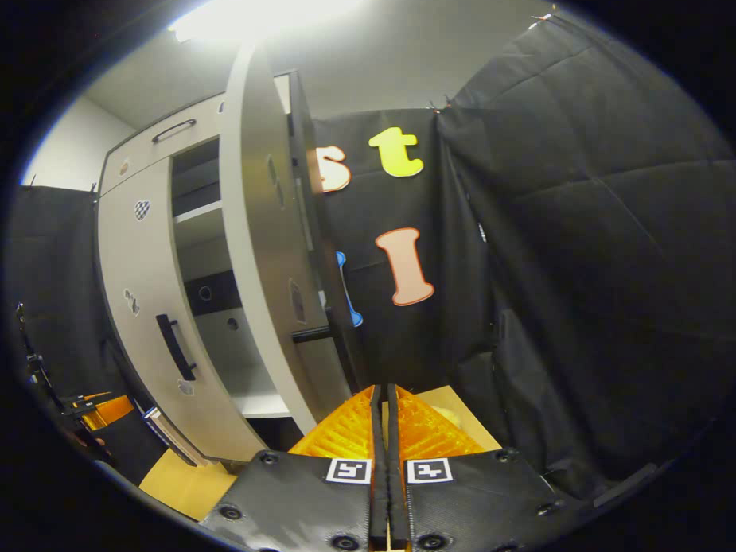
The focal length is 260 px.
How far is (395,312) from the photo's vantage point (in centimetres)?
97.1

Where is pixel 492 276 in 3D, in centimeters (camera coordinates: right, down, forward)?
(47.7, 0.0, 89.7)

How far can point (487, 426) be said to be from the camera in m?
0.860

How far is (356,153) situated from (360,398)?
103.8cm

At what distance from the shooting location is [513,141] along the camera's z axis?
0.572m

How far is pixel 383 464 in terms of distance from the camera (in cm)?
6.4

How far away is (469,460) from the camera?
0.056 m

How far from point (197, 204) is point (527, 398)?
135.7 centimetres

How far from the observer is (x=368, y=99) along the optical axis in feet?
3.121

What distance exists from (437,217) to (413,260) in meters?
0.226

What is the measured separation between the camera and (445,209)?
97.0 cm

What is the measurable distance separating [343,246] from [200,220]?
22.49 inches

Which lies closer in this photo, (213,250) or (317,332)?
(317,332)

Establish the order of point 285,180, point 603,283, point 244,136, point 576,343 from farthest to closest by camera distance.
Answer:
1. point 576,343
2. point 603,283
3. point 285,180
4. point 244,136

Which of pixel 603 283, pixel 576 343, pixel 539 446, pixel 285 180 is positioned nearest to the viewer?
pixel 285 180

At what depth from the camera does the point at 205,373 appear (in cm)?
37.9

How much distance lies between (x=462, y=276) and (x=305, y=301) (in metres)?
0.810

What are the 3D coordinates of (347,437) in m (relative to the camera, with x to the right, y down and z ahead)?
(-0.010, 0.073, 0.084)

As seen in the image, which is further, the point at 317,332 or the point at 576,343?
the point at 576,343

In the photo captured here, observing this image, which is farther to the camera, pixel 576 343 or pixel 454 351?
pixel 454 351

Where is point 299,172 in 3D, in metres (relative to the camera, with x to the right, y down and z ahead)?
(-0.112, -0.189, 0.371)

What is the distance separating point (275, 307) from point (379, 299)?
0.811m

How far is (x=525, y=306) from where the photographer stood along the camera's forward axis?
2.457 feet
